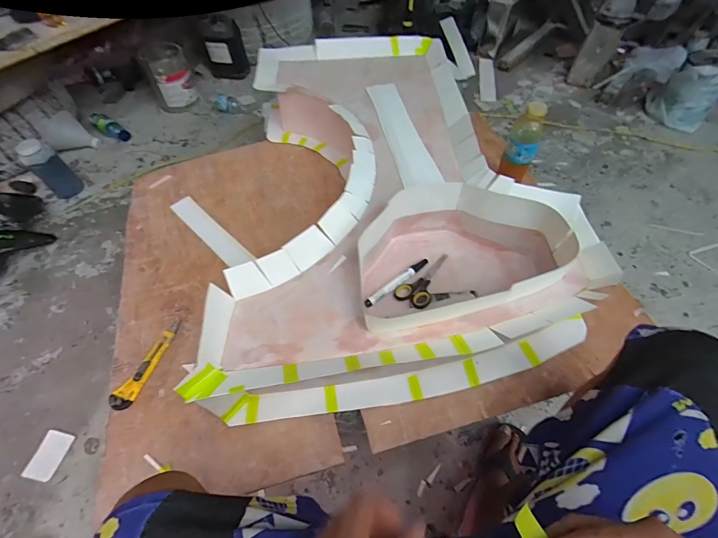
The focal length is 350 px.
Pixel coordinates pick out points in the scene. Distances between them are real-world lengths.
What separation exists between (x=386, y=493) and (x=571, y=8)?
7.187 feet

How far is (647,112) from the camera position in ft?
4.514

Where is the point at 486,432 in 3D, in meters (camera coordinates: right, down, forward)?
(0.271, 0.348, 0.742)

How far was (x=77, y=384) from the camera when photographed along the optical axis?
2.698 feet

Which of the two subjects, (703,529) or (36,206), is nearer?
(703,529)

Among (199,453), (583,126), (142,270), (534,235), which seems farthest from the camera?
(583,126)

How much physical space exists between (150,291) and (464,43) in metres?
1.670

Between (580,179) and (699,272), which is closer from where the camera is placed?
(699,272)

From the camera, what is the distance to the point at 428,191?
59.1cm

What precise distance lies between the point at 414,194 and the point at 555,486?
16.75 inches

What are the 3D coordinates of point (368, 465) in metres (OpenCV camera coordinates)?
(0.019, 0.409, 0.725)

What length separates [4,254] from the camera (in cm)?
101.7

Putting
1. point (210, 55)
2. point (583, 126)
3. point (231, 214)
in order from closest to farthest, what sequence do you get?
point (231, 214), point (583, 126), point (210, 55)

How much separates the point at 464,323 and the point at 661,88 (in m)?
1.504

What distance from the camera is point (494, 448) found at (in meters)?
0.718

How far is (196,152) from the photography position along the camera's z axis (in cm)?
132.9

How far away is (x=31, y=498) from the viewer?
0.710m

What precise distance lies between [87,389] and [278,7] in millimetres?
1663

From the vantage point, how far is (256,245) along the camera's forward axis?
0.759m

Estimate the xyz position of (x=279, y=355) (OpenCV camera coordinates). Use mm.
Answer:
(-107, 117, 474)

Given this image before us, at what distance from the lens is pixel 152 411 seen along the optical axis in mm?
567

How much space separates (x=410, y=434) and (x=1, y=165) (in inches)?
63.62

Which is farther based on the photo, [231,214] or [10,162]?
[10,162]
